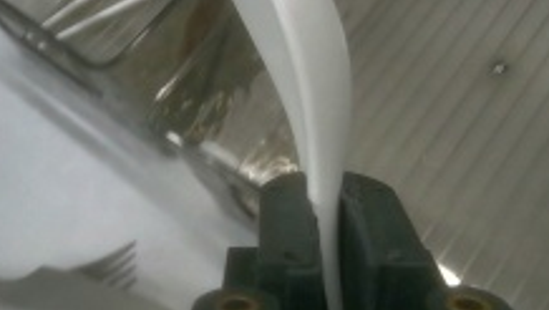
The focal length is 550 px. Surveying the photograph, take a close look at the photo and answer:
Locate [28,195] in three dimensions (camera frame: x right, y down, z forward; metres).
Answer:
(-0.129, 0.021, 0.286)

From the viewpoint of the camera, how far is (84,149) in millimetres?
293

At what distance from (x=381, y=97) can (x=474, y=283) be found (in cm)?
9.8

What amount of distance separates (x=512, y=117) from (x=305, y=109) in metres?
0.183

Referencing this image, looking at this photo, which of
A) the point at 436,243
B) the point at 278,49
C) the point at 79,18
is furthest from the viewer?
the point at 79,18

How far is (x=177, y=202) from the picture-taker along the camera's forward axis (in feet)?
0.868

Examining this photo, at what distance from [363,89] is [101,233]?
0.146 meters

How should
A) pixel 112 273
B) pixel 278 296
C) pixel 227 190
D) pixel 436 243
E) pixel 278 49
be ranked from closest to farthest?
pixel 278 296 < pixel 278 49 < pixel 227 190 < pixel 436 243 < pixel 112 273

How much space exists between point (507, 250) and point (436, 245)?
0.027m

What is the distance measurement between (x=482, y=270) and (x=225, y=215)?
0.114m

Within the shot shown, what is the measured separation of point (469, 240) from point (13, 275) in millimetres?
214

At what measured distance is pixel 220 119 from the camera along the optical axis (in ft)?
0.750

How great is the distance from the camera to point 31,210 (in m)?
0.281

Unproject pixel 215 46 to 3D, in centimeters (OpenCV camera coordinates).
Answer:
(-2.2, -4.1, 20.9)

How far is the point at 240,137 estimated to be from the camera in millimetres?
244

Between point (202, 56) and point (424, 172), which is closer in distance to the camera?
point (202, 56)

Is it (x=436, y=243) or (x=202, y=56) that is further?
(x=436, y=243)

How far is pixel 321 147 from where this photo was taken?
0.094 meters

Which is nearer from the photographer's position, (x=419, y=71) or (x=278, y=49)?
(x=278, y=49)

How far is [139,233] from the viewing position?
0.261 meters

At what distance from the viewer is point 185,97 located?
0.204m

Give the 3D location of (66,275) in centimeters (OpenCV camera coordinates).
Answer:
(-9.1, 5.3, 23.8)

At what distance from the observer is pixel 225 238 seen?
250mm
